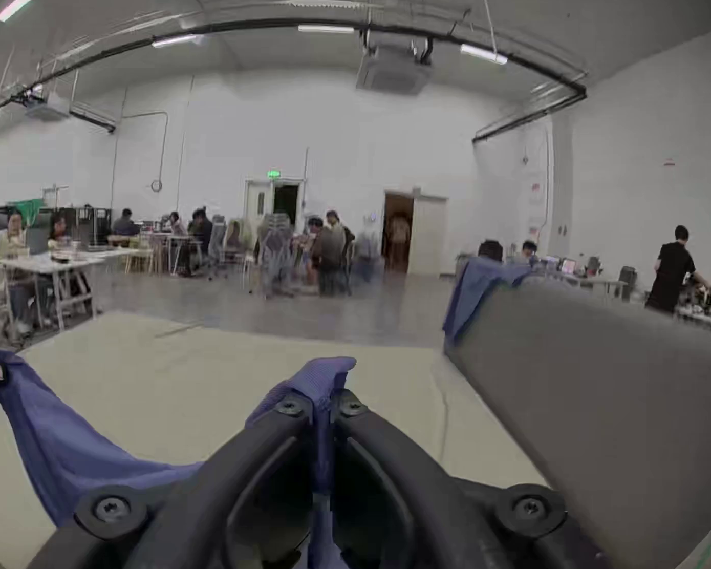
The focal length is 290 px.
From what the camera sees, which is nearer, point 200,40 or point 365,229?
point 200,40

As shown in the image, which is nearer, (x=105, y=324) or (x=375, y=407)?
(x=375, y=407)

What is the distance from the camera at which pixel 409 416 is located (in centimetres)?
94.5

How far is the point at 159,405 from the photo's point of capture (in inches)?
29.56

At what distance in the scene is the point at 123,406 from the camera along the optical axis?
2.232 feet

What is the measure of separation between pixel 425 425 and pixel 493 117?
8670mm

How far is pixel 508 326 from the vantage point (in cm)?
95.7

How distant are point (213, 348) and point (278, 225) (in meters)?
2.867

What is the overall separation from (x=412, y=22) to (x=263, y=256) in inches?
199.01

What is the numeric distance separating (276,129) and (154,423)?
751.2 centimetres

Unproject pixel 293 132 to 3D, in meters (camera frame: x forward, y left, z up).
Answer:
(6.640, 1.524, 3.869)

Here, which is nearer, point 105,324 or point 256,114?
point 105,324

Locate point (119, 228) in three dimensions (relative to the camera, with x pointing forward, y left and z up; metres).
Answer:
(4.275, 4.514, 1.035)

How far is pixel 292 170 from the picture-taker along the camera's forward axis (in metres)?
6.843

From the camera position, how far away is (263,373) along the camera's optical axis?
1.110 meters

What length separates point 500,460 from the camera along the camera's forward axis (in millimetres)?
710

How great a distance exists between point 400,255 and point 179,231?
530.3 cm

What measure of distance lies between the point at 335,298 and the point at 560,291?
3935 millimetres

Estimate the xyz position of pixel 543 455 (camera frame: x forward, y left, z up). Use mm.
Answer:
(640, -552, -491)

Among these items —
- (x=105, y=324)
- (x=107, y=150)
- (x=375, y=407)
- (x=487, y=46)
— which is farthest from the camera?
(x=107, y=150)

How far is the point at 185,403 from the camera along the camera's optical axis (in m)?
0.803

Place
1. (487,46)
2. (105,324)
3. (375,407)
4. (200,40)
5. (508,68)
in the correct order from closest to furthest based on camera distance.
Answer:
(375,407), (105,324), (487,46), (200,40), (508,68)

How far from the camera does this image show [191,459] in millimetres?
589
